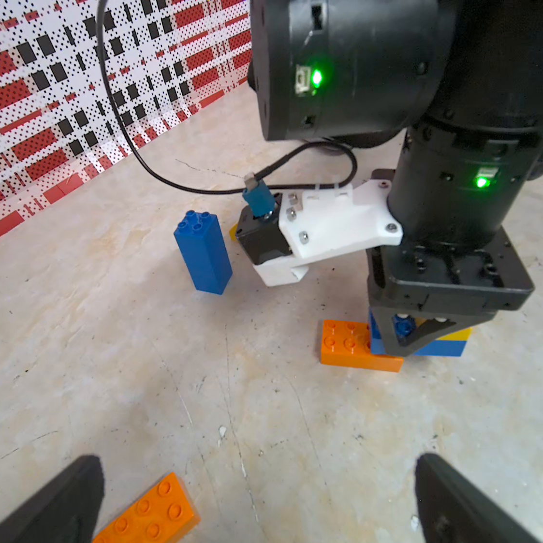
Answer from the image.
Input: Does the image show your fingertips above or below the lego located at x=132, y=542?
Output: Above
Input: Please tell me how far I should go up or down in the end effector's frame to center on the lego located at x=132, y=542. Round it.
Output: Down by 14 cm
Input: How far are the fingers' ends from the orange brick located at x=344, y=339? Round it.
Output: Approximately 19 cm
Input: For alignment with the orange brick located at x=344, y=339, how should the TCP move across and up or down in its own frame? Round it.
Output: Right by 8 cm / down by 7 cm
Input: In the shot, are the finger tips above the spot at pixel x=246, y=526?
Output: Yes
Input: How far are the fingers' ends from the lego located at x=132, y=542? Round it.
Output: Approximately 16 cm
